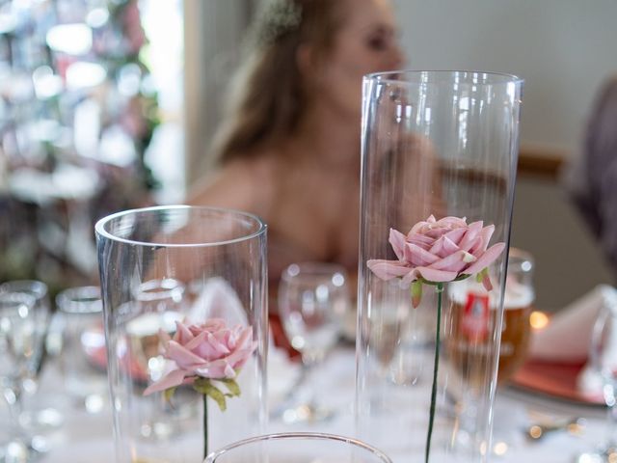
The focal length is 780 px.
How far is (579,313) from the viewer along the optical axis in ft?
3.70

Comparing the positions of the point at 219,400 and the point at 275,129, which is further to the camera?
the point at 275,129

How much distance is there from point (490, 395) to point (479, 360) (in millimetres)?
25

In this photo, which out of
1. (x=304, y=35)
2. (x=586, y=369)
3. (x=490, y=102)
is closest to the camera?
(x=490, y=102)

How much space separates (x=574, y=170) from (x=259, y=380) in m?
2.03

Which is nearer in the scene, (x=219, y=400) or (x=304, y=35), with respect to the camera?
(x=219, y=400)

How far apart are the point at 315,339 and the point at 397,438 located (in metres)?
0.43

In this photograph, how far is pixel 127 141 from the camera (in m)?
3.15

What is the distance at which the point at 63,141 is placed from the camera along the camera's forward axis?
3.03 m

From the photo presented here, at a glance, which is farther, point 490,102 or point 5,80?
point 5,80

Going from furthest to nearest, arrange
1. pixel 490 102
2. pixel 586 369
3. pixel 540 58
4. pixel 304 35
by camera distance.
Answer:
pixel 540 58 > pixel 304 35 > pixel 586 369 > pixel 490 102

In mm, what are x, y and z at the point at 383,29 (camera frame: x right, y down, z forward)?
(166, -450, 1742)

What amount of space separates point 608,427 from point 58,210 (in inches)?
97.8

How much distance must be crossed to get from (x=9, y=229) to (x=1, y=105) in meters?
0.46

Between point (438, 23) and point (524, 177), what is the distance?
24.8 inches

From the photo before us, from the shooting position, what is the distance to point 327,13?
5.83 ft

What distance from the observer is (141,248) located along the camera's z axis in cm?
50

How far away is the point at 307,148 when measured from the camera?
1954 millimetres

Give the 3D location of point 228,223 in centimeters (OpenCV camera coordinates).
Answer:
(-6, -1, 59)

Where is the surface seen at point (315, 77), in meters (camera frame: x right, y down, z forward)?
(0.02, -0.36, 1.83)

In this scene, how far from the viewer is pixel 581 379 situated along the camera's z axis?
41.0 inches

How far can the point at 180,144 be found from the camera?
3525mm

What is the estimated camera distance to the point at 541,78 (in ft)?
8.68
